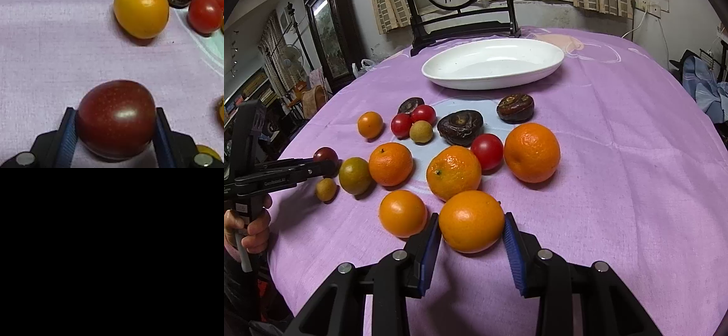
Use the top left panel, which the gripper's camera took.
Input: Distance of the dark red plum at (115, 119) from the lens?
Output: 3.8 in
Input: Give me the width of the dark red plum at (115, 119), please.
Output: 1.4 in
